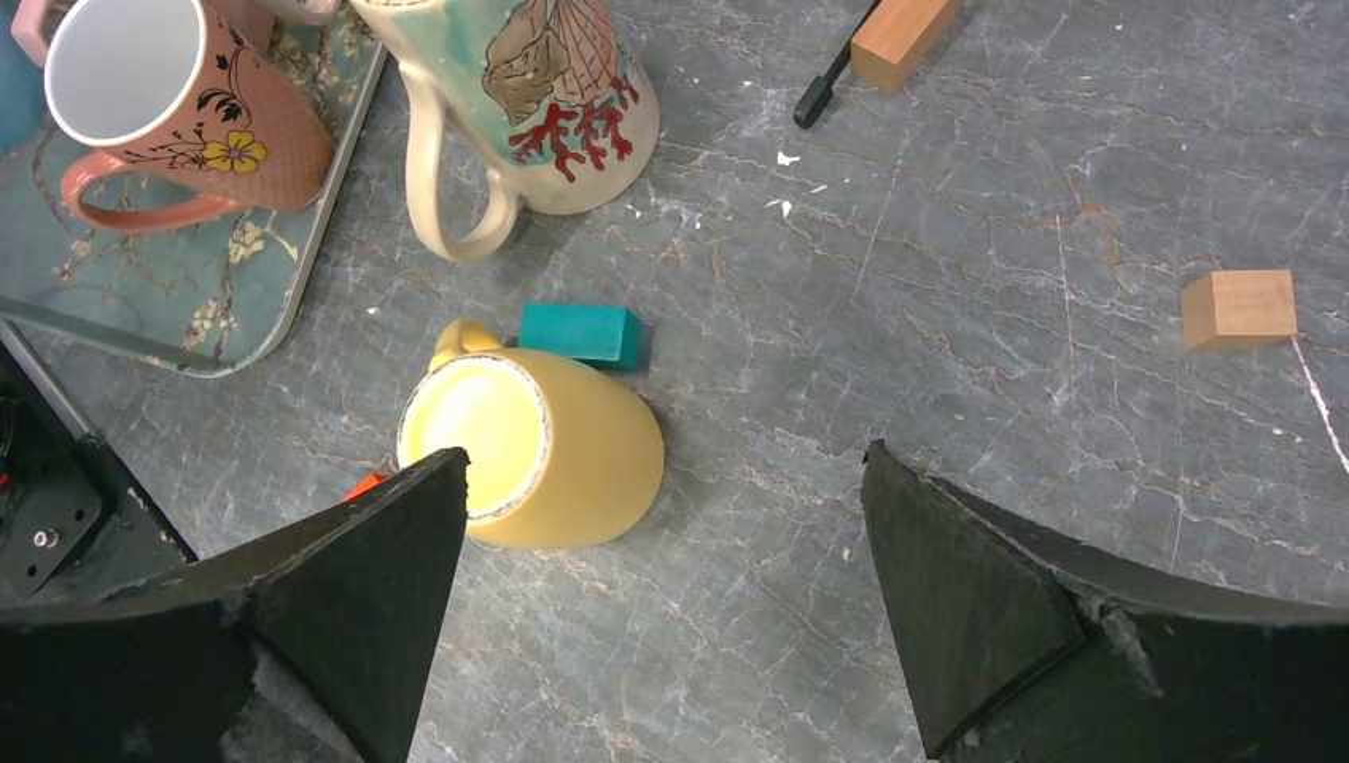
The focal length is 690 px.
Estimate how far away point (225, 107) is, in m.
0.29
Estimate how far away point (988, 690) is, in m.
0.09
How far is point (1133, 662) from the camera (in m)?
0.06
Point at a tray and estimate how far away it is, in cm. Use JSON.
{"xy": [180, 298], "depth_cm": 39.1}
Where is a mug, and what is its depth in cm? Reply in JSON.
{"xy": [554, 429], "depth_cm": 22.0}
